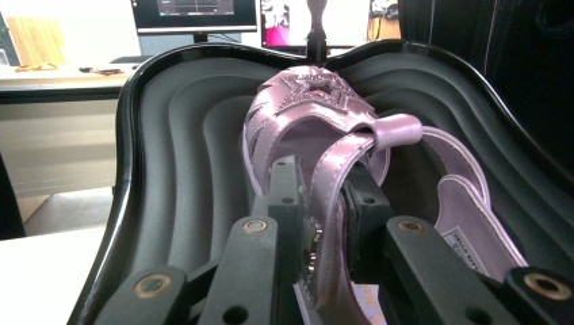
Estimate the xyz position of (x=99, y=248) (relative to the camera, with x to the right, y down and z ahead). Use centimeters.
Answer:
(-8.4, 3.8, 13.0)

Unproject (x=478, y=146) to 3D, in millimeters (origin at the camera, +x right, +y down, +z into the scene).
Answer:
(131, -11, 201)

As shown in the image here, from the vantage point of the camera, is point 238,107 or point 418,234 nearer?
point 418,234

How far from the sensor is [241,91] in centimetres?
21.5

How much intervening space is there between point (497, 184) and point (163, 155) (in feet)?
0.671

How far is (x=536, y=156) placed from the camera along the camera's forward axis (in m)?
0.188

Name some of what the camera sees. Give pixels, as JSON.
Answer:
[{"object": "purple sandal", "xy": [318, 127]}]

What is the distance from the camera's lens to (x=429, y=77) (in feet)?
0.810

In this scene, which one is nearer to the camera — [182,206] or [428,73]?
[182,206]

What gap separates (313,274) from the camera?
0.082 m

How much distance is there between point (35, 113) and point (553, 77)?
6.130 feet

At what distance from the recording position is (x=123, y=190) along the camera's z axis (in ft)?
0.489

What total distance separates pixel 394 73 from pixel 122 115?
0.687 feet

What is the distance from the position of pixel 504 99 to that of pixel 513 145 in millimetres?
48

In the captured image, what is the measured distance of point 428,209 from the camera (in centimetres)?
16.8

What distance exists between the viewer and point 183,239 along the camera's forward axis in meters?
0.141

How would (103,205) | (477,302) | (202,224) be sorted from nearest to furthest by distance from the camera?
1. (477,302)
2. (202,224)
3. (103,205)

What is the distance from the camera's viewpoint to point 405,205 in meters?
0.169
